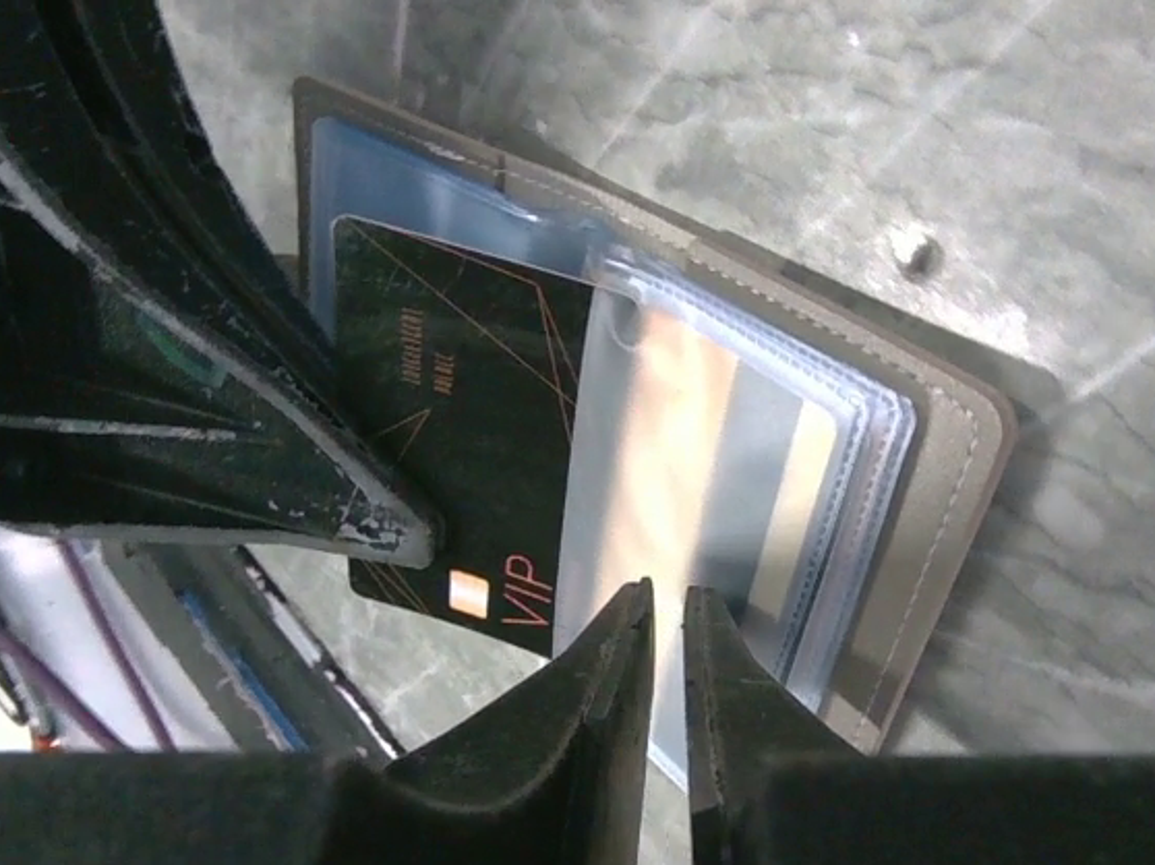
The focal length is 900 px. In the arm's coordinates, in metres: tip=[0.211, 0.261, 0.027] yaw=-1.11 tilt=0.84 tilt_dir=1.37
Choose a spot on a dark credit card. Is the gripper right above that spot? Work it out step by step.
Dark credit card: at (462, 325)
Spot straight below the gripper: (734, 568)
Offset right in the picture ≈ -0.042 m
Offset up in the picture ≈ 0.042 m
Picture right, in the arm's axes = (cos(yaw), sin(yaw)) = (cos(-1.11), sin(-1.11)) = (0.445, -0.896)
Picture up, in the arm's axes = (-sin(yaw), cos(yaw)) = (0.896, 0.445)
Move = offset right * picture right + offset up * picture up = -0.042 * (0.445, -0.896) + 0.042 * (0.896, 0.445) = (0.019, 0.056) m
New position = tip + move = (0.211, 0.261) + (0.019, 0.056) = (0.230, 0.317) m
Length of the move = sqrt(0.019^2 + 0.056^2) = 0.059 m
Lined up (within 0.02 m)? 0.059 >= 0.02, so no
